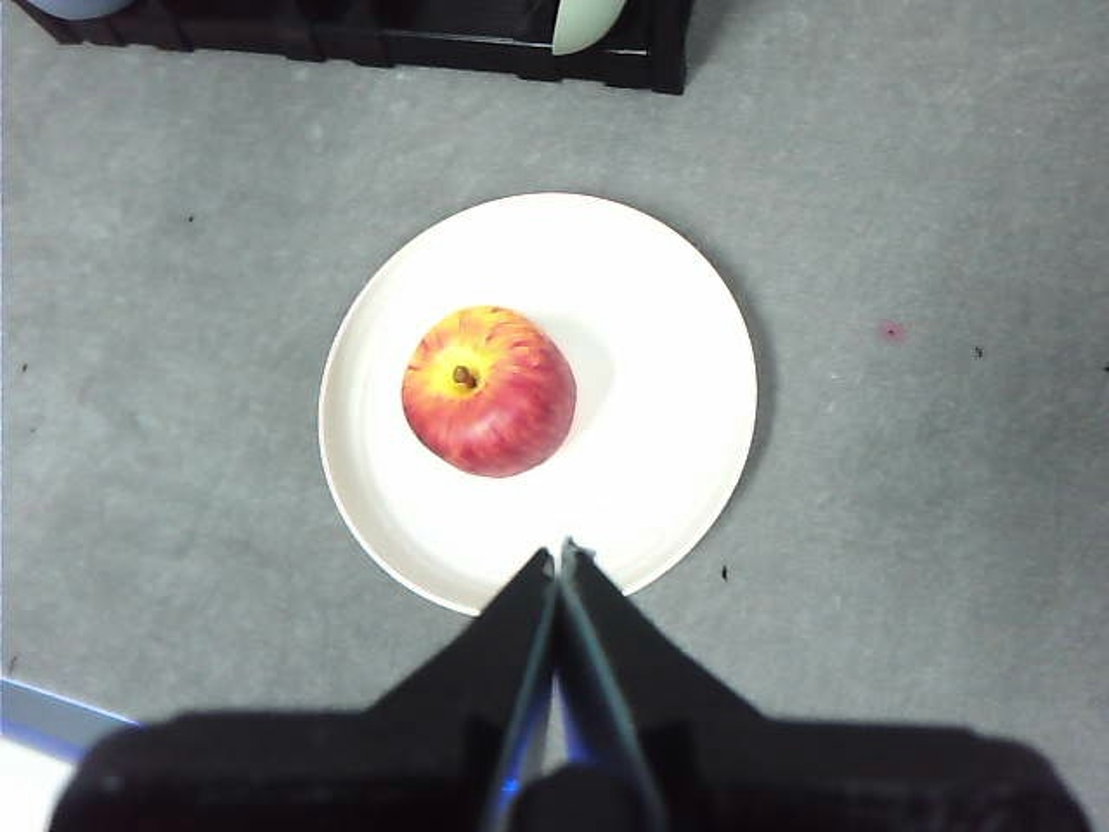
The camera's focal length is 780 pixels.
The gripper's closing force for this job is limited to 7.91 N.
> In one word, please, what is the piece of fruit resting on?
Plate
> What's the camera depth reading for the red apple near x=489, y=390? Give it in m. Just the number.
0.31
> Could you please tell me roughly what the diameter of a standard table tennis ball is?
About 40 millimetres
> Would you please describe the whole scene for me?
A red and yellow apple sits on a round white plate, which rests on a grey surface with a few small dark marks. Part of a black rack-like object is visible at the top, with a pale green item in it. Dark gripper fingers reach in from the bottom of the view.
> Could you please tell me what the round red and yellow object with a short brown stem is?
It is an apple.
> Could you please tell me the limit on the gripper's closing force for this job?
The gripper's closing force is limited to 7.91 N.
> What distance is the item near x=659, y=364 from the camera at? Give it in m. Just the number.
0.37
